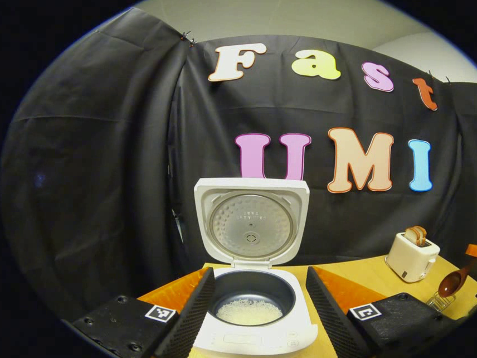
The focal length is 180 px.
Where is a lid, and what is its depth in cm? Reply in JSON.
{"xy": [251, 209], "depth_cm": 34.9}
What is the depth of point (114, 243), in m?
0.382
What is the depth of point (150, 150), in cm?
54.6
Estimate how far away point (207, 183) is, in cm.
32.7
